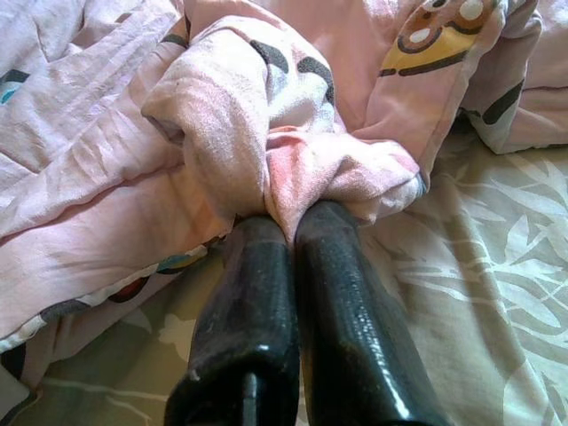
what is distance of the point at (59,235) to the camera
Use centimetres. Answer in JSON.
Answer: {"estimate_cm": 17.7}
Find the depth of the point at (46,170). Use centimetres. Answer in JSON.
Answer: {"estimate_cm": 21.9}
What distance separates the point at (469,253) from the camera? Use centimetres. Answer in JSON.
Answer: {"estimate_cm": 23.5}
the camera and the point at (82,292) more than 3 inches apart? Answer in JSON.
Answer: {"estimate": true}
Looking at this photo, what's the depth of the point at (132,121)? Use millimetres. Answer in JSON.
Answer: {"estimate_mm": 225}
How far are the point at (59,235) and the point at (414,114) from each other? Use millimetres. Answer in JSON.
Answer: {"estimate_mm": 182}
